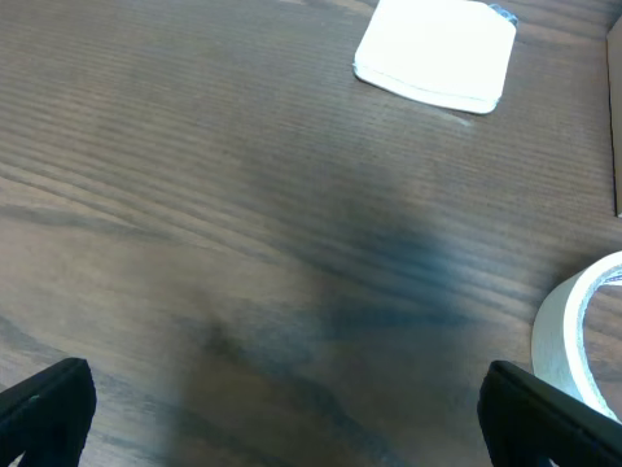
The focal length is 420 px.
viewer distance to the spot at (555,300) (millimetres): 175
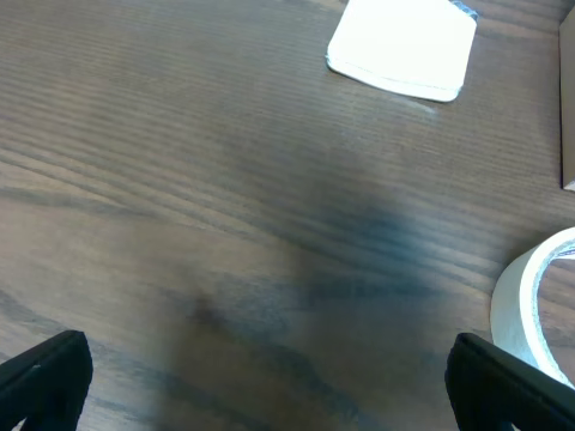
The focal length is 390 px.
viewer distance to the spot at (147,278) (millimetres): 182
